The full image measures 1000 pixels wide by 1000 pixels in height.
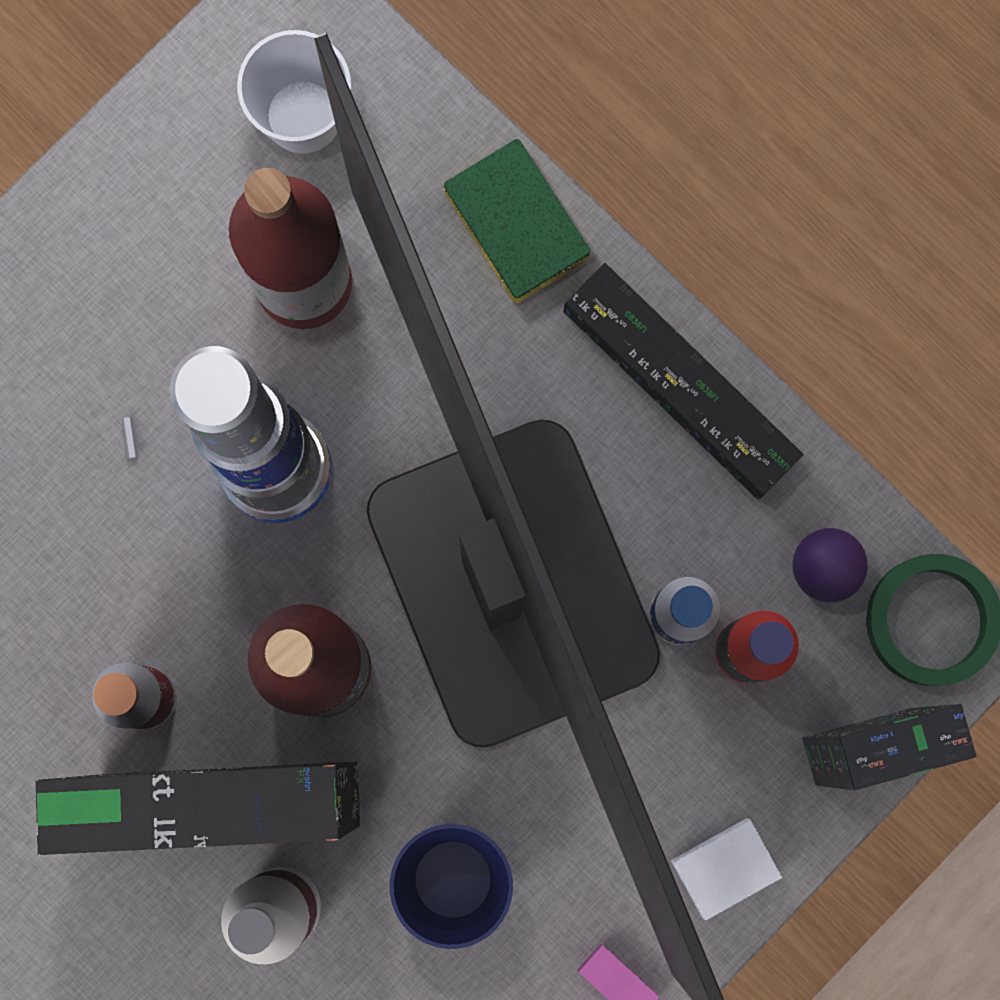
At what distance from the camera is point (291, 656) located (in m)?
1.482

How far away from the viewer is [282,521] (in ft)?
5.836

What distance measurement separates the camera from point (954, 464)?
8.965ft

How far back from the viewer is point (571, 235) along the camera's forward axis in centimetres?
179.1

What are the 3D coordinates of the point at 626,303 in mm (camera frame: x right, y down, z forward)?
(97, -150, 1773)

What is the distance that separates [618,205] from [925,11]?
440mm

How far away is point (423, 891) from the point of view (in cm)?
176.0

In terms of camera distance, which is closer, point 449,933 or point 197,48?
point 449,933

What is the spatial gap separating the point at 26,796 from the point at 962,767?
1293mm

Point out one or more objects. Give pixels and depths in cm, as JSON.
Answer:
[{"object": "monitor", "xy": [509, 567], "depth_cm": 151.0}, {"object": "block", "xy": [614, 977], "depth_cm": 173.7}]

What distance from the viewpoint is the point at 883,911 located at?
8.787ft

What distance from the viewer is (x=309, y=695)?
156.7cm

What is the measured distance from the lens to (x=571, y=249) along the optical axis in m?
1.789

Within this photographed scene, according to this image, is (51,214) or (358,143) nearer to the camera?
(358,143)

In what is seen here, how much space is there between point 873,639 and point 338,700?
43.3cm

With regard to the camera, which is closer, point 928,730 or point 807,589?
point 928,730

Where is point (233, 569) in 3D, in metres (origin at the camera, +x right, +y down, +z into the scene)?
(-0.205, 0.054, 1.789)

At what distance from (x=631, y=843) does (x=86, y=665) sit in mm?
518
